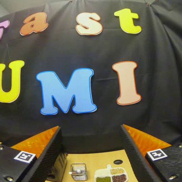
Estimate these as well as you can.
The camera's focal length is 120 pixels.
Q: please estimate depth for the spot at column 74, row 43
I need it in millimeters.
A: It's about 640 mm away.
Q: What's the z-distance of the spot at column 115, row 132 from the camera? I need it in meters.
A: The camera is 0.667 m from the spot at column 115, row 132.
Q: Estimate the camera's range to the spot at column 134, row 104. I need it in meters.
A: Around 0.673 m.
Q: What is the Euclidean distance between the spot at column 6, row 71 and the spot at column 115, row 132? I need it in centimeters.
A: Around 84.3 cm, point to point.
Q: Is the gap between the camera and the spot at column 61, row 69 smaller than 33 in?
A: yes
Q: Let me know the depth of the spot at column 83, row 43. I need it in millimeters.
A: 644 mm from the camera.
